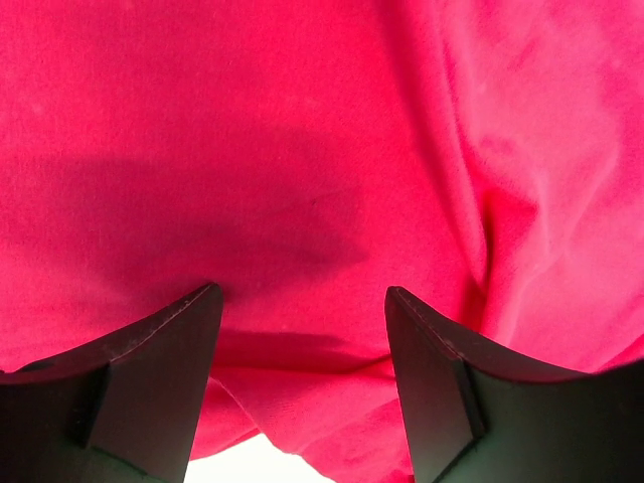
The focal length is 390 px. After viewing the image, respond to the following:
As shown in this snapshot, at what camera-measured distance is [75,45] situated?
0.099 m

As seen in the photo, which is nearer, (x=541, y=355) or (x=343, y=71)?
(x=343, y=71)

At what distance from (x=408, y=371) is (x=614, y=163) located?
157 mm

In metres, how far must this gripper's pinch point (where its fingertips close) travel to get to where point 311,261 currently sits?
0.013

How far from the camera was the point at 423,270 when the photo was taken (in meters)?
0.178

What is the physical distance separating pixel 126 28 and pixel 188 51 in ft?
0.052

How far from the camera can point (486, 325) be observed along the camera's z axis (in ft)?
0.655

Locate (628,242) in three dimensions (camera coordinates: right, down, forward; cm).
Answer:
(17.6, -0.3, 21.9)

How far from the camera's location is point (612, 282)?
9.25 inches

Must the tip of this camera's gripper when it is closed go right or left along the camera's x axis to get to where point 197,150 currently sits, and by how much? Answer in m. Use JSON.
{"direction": "left", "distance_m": 0.031}

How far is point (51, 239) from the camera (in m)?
0.118

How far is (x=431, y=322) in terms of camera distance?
0.103 meters

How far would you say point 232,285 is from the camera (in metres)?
0.149

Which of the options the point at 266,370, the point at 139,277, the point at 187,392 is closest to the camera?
the point at 187,392

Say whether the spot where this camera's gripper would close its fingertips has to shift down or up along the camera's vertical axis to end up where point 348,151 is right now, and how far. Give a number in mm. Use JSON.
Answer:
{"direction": "up", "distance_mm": 51}

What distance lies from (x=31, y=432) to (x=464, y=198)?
6.10 inches

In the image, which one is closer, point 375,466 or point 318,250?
point 318,250

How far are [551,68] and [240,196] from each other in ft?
0.430

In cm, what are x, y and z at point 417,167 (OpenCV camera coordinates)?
(3.8, -3.1, 15.2)

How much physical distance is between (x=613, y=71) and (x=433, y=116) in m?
0.091

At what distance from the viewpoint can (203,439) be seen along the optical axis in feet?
0.577

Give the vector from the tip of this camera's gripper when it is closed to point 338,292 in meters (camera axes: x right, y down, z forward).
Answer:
(0.014, 0.002, 0.016)

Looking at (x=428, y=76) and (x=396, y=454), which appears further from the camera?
(x=396, y=454)

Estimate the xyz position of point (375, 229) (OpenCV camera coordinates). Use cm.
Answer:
(2.3, -0.7, 15.8)

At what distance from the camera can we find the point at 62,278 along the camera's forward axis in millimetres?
124

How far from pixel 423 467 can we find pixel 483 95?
0.419 feet

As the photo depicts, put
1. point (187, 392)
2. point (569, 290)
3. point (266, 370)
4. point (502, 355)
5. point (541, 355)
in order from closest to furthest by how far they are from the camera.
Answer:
point (502, 355) → point (187, 392) → point (266, 370) → point (569, 290) → point (541, 355)
